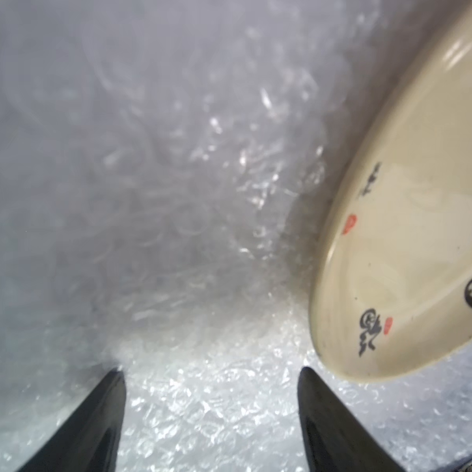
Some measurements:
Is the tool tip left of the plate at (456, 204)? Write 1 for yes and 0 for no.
1
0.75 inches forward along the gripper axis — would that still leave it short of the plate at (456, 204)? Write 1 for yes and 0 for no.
1
